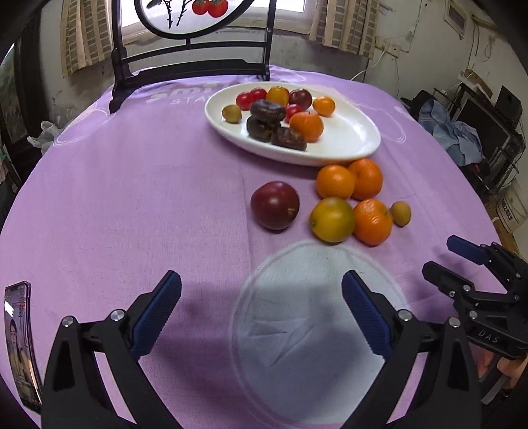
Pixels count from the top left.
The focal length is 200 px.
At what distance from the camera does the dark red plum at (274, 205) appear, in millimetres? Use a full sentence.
The dark red plum at (274, 205) has a depth from the camera of 152 millimetres.
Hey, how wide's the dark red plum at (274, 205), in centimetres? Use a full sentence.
The dark red plum at (274, 205) has a width of 3.9 centimetres.
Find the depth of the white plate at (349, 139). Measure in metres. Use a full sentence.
In this image, the depth of the white plate at (349, 139) is roughly 0.266 metres.
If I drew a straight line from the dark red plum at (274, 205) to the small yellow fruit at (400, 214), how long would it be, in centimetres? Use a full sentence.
The distance of the dark red plum at (274, 205) from the small yellow fruit at (400, 214) is about 14.2 centimetres.
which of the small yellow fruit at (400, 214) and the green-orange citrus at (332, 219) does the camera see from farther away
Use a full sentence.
Of the small yellow fruit at (400, 214) and the green-orange citrus at (332, 219), the more distant from the viewpoint is the small yellow fruit.
